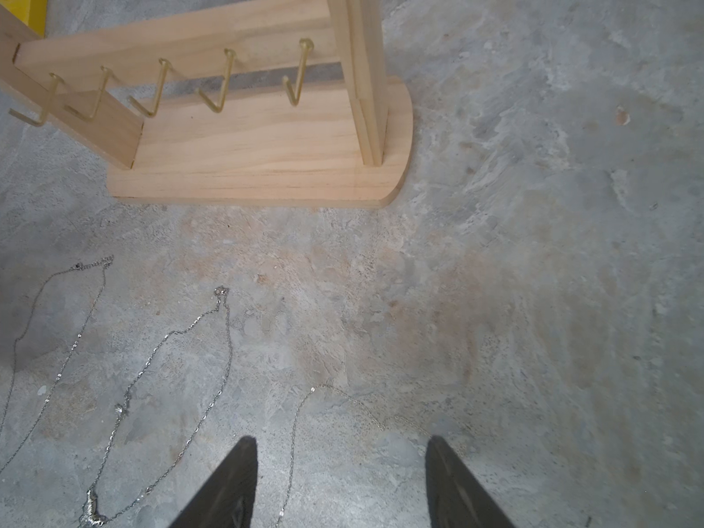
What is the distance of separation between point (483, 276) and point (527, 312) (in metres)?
0.029

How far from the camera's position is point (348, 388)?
17.8cm

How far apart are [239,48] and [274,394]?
0.180 meters

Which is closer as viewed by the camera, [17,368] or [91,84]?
[91,84]

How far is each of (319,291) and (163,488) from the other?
0.160 m

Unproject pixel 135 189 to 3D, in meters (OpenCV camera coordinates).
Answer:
(-0.178, -0.057, 0.237)

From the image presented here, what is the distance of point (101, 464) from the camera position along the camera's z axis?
0.646 feet

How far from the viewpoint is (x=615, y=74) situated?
196 mm

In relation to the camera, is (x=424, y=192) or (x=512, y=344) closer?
(x=512, y=344)

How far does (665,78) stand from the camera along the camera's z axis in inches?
7.43

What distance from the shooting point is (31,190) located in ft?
0.954

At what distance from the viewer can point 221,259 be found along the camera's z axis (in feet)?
0.724

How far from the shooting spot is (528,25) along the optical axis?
217mm

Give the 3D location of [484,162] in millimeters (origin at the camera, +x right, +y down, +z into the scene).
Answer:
(85, -60, 199)

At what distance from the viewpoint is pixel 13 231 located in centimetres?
28.1

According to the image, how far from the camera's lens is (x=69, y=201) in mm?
274

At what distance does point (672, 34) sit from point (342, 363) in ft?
0.894

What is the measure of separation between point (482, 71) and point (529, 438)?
0.712 ft

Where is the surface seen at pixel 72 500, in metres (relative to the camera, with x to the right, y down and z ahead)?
(-0.200, 0.157, 0.194)

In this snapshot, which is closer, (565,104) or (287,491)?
(287,491)

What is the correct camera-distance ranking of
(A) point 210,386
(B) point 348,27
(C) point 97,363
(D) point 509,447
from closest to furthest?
1. (B) point 348,27
2. (D) point 509,447
3. (A) point 210,386
4. (C) point 97,363

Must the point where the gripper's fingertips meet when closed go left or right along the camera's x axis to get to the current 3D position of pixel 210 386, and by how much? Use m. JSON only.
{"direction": "left", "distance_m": 0.094}

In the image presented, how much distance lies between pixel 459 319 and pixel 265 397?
0.427 ft

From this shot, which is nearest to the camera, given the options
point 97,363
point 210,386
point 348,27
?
point 348,27

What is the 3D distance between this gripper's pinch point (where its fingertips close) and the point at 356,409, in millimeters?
86

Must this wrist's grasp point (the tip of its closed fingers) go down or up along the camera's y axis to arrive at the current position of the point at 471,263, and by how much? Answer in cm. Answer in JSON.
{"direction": "up", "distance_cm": 5.5}

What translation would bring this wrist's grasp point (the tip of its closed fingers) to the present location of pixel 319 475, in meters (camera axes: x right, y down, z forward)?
(-0.016, 0.061, 0.076)
